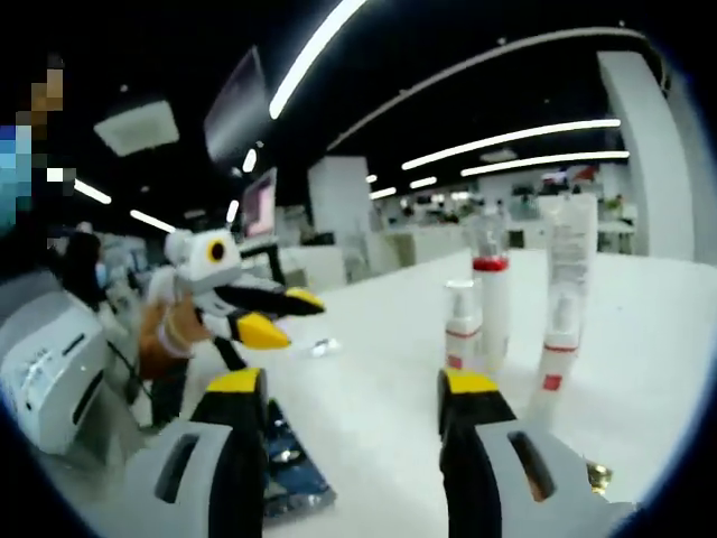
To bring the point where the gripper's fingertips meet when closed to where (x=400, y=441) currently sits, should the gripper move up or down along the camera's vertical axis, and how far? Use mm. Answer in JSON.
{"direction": "down", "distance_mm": 92}

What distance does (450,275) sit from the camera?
2.216ft

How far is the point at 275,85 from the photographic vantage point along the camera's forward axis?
2135 mm

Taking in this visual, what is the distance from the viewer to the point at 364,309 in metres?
0.52

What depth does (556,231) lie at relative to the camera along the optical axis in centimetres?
15.0

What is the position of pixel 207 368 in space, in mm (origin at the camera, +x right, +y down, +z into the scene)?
(-250, 166, 324)

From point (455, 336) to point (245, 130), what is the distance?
35.40 inches

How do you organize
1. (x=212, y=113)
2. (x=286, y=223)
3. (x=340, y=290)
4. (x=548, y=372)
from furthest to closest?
(x=286, y=223) > (x=212, y=113) > (x=340, y=290) > (x=548, y=372)

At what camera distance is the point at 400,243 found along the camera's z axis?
12.148 ft

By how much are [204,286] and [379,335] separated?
0.27 metres

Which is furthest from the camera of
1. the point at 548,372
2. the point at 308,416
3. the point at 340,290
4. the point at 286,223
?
the point at 286,223

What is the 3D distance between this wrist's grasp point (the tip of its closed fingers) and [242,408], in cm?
7.8

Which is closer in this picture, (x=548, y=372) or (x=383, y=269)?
(x=548, y=372)

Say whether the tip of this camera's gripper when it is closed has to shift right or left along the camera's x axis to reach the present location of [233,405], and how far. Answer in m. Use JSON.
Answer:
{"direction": "left", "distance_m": 0.058}

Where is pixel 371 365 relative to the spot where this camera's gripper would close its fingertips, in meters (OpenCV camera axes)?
(0.011, 0.071, 0.171)

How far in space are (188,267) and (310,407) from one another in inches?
8.12

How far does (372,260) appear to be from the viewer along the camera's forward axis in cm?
397.4

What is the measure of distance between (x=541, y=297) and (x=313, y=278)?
2.02 metres

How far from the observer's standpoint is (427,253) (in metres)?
3.22

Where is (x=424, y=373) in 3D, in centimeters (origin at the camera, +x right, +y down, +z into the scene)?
(8.3, 12.4, 25.8)

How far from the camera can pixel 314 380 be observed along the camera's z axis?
0.923 feet

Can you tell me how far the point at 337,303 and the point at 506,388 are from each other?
0.45 m

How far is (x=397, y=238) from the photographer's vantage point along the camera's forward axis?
12.280ft

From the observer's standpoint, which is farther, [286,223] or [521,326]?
[286,223]

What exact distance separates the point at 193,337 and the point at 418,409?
28.9cm

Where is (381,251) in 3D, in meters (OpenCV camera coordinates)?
(0.439, -0.314, 3.928)

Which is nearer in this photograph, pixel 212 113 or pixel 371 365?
pixel 371 365
